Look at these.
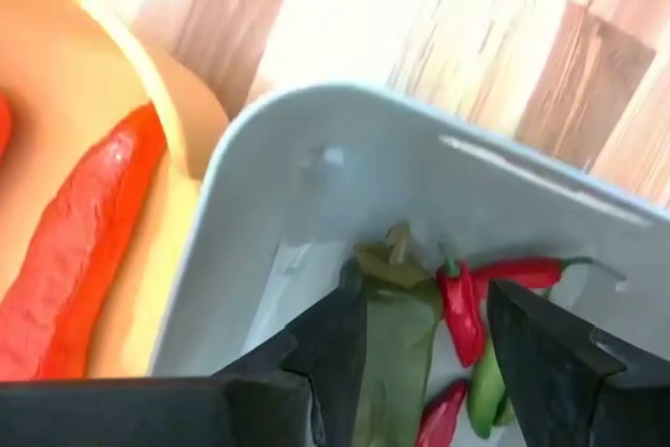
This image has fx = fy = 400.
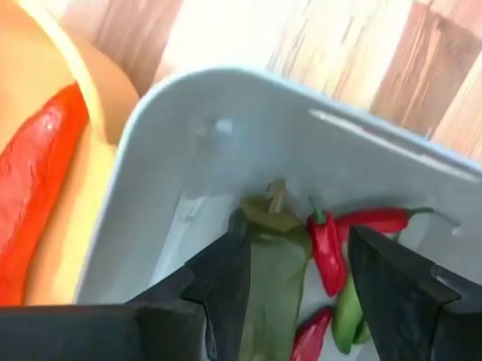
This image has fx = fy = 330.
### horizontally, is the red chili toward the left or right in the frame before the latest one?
Right.

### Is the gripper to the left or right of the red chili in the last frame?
Left.

